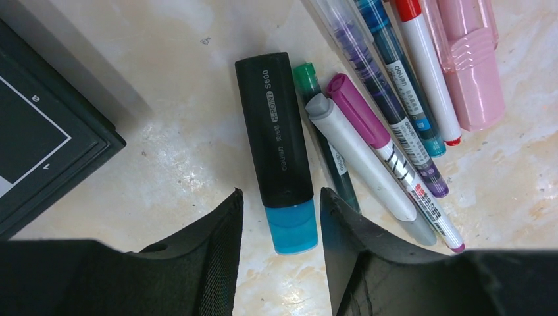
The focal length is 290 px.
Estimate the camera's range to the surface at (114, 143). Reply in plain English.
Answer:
The surface at (114, 143) has a depth from the camera of 4.7 in.
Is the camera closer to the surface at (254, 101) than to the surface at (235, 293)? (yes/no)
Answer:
yes
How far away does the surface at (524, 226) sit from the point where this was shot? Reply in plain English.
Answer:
The camera sees the surface at (524, 226) at a depth of 7.5 in.
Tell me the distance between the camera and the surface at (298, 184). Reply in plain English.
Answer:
Relative to the camera, the surface at (298, 184) sits at a depth of 5.6 in.
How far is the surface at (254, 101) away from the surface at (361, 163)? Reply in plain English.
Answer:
From the surface at (254, 101) to the surface at (361, 163) it is 2.4 in.
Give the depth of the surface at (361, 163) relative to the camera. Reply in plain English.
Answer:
The surface at (361, 163) is at a depth of 5.5 in.
